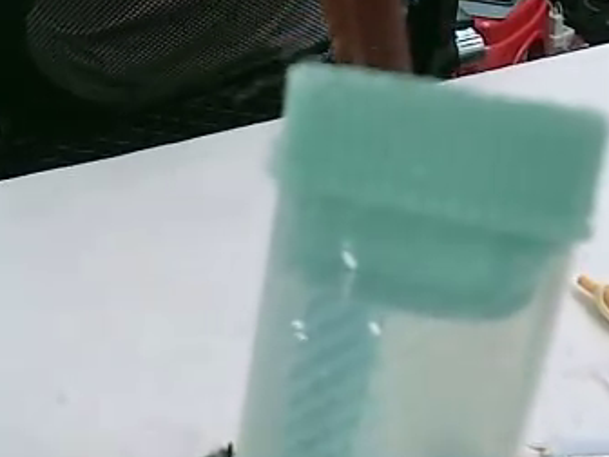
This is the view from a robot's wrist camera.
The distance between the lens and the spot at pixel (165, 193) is 40.7 cm.
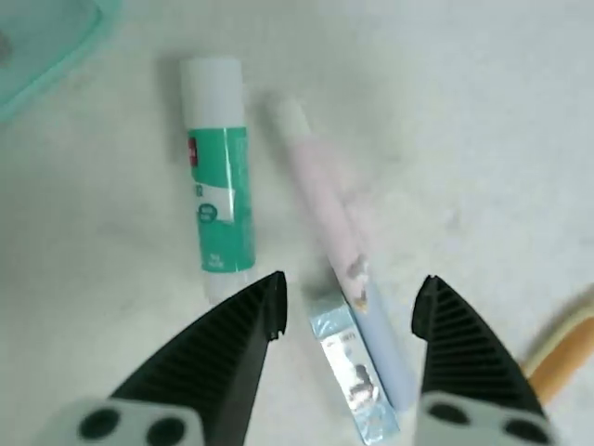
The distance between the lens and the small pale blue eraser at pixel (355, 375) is 17.2 cm.
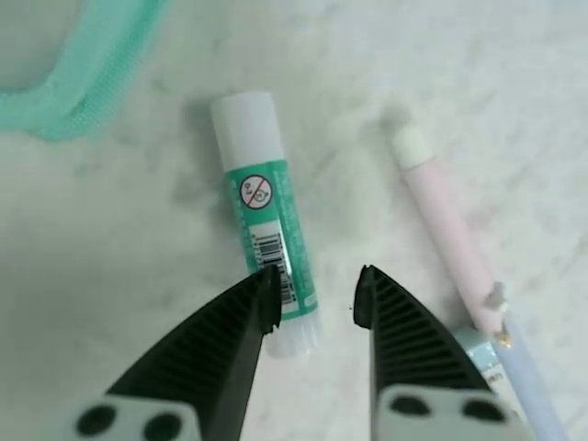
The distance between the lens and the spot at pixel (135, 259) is 15.3 cm.
